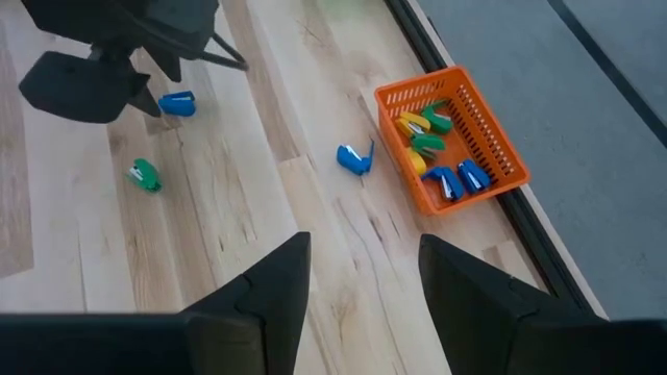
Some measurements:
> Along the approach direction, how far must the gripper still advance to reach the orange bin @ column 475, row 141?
0.291 meters.
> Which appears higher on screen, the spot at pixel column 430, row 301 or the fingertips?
In the photo, the fingertips appear higher than the spot at pixel column 430, row 301.
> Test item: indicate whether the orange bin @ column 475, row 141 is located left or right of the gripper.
I'd say right.
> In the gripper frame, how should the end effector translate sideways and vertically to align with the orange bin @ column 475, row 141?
The gripper should go 0.153 meters right and 0.030 meters down.
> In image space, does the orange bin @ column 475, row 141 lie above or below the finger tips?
The orange bin @ column 475, row 141 appears above the finger tips in the camera image.
